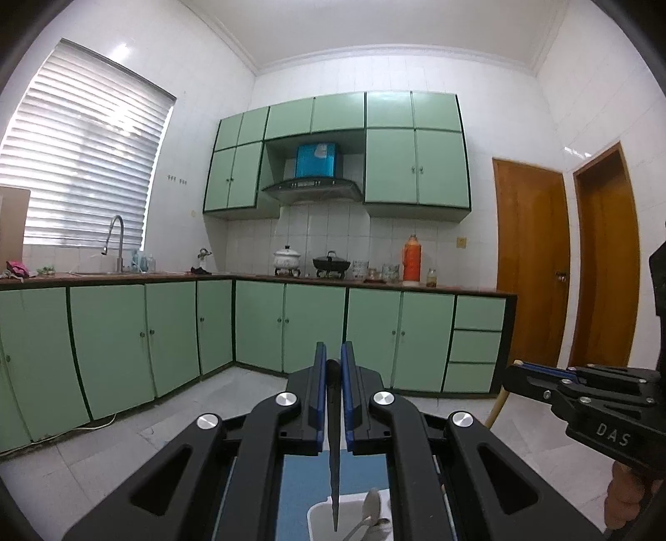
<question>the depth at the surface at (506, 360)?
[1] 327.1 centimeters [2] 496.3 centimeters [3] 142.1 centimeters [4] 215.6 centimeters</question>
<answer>[3]</answer>
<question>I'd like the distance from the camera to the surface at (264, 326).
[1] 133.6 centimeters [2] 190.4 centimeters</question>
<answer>[2]</answer>
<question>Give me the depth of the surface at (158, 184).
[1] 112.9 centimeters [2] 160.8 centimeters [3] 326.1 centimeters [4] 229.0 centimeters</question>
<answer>[2]</answer>
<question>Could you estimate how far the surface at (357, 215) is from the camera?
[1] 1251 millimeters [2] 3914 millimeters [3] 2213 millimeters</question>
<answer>[3]</answer>
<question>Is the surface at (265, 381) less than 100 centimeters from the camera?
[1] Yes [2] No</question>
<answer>[2]</answer>
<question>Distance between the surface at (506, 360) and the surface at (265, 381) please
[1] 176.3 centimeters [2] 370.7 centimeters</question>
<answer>[1]</answer>
